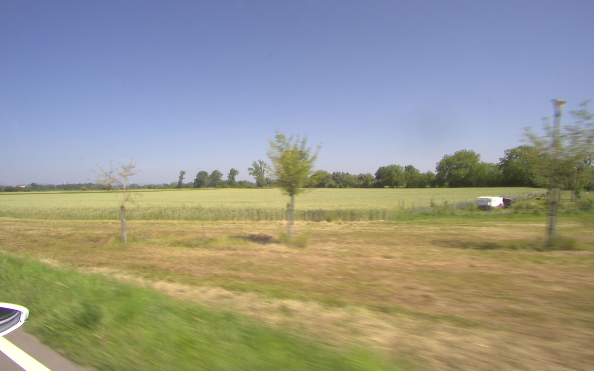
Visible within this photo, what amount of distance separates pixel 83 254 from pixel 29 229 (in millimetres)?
10326

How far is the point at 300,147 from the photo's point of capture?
11.3m

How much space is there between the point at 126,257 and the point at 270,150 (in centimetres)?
550

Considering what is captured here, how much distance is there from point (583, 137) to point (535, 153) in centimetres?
111

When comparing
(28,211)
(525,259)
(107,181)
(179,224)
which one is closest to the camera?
(525,259)

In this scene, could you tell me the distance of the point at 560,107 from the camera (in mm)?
8868

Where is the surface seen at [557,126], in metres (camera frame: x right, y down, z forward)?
(7.32, -1.74, 8.54)

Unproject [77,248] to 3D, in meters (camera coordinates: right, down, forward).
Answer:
(-8.21, 2.06, 11.33)

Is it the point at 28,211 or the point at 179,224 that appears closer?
the point at 179,224

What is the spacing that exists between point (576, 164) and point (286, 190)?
870 centimetres

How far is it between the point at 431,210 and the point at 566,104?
14.5 m

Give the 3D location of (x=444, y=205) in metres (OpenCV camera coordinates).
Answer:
(11.88, 1.10, 24.51)

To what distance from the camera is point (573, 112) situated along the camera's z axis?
8435 mm

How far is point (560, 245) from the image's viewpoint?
8.96 meters

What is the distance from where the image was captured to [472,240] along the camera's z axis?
1208 centimetres

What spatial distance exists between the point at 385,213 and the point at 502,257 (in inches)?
424

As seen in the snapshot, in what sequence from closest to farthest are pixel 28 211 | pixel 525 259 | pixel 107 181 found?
pixel 525 259 < pixel 107 181 < pixel 28 211

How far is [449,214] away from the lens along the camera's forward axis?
72.0 feet

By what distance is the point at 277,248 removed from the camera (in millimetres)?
10216

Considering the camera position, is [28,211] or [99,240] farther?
[28,211]

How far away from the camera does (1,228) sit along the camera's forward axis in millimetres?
16861

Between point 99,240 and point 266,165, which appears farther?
point 99,240

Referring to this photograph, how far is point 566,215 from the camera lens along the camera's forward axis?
19874mm
